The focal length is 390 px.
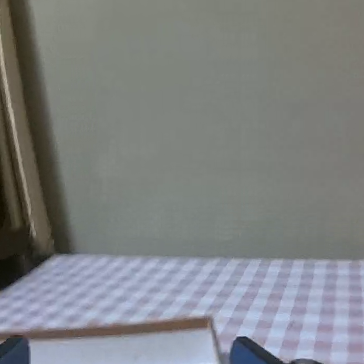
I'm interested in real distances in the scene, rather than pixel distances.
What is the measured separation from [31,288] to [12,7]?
540 millimetres

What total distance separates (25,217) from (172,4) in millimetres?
444

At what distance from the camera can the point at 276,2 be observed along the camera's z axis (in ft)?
1.609

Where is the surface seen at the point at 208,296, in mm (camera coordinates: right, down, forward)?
(32, 128, 429)

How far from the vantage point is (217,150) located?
1.849 ft

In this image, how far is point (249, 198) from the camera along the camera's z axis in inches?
21.87

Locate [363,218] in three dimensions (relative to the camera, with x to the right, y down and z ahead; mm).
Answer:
(248, 40, 492)

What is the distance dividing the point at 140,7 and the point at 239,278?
1.395ft

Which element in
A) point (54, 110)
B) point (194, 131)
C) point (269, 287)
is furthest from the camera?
point (54, 110)

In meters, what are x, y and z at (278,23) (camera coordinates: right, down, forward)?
(0.135, -0.220, 0.496)

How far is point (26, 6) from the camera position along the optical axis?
0.654 meters

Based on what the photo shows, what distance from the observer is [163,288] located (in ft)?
1.526

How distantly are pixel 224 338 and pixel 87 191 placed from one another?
0.412 meters

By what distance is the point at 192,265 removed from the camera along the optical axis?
1.743 feet

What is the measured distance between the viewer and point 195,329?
28.4 centimetres

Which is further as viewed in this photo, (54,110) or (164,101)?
(54,110)

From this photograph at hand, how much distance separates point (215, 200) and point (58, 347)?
1.126 feet

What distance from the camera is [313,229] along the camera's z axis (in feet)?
1.720

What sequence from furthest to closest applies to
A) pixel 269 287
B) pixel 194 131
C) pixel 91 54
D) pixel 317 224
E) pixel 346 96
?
pixel 91 54 → pixel 194 131 → pixel 317 224 → pixel 346 96 → pixel 269 287

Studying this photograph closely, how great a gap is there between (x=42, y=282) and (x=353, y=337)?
42.3 cm

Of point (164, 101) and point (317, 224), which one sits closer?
point (317, 224)

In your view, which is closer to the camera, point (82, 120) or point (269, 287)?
point (269, 287)

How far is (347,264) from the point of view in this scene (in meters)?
0.459
